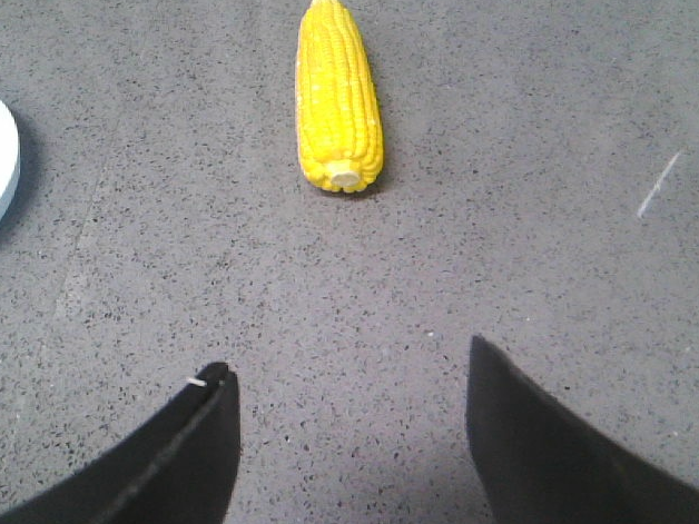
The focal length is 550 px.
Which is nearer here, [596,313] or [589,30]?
[596,313]

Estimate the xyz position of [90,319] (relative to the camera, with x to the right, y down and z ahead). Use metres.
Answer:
(-0.137, 0.030, 0.292)

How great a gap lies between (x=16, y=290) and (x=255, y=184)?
14.5 centimetres

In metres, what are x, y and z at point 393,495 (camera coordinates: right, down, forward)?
(0.020, 0.104, 0.249)

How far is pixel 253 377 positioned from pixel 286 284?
5.6cm

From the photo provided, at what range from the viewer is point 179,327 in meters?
0.290

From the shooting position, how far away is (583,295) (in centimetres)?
30.5

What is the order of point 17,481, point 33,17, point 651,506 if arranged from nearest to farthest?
point 651,506
point 17,481
point 33,17

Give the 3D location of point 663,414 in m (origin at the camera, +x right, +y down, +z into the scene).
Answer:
(0.152, 0.074, 0.270)

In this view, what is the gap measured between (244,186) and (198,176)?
30 mm

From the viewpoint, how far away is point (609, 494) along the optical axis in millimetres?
67

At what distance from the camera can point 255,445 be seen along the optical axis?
10.20 inches

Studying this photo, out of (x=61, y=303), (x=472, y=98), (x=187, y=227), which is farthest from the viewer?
(x=472, y=98)

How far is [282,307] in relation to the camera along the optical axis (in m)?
0.298

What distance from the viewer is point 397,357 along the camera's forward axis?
11.17 inches

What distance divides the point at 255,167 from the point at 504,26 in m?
0.239

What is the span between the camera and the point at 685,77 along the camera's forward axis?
1.329 feet

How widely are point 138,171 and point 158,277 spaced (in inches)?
3.22

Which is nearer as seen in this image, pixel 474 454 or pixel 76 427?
pixel 474 454

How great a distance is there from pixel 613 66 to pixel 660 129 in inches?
2.69

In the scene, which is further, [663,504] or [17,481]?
[17,481]

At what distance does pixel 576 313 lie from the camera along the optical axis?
299mm

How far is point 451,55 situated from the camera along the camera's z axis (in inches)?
16.35
